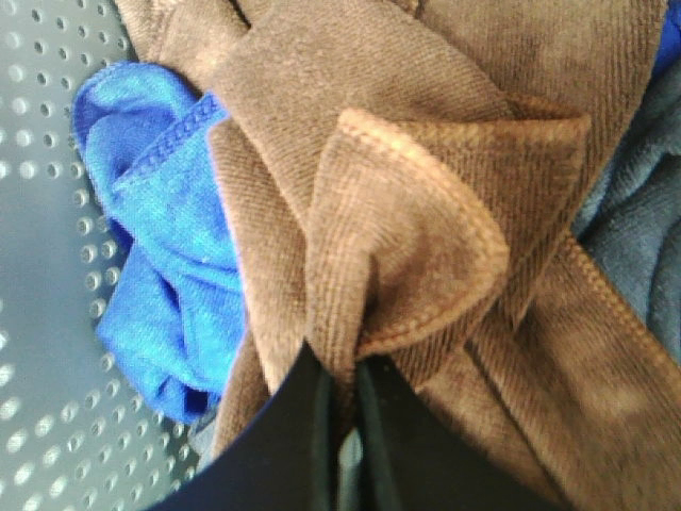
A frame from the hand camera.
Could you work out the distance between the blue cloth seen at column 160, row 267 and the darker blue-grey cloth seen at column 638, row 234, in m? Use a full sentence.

The distance separating the blue cloth seen at column 160, row 267 and the darker blue-grey cloth seen at column 638, row 234 is roughly 0.151 metres.

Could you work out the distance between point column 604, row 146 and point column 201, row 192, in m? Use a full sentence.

The distance separating point column 604, row 146 and point column 201, row 192 is roughly 0.119 metres.

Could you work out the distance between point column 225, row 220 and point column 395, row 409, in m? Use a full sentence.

The distance separating point column 225, row 220 and point column 395, row 409 is roughly 0.108 metres.

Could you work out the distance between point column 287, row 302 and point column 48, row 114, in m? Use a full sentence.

The distance separating point column 287, row 302 and point column 48, row 114 is roughly 0.123 metres.

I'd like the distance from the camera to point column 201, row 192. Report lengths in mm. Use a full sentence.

Along the camera's viewing axis, point column 201, row 192 is 173 millimetres out.

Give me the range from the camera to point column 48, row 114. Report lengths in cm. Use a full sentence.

Point column 48, row 114 lies at roughly 17.9 centimetres from the camera.

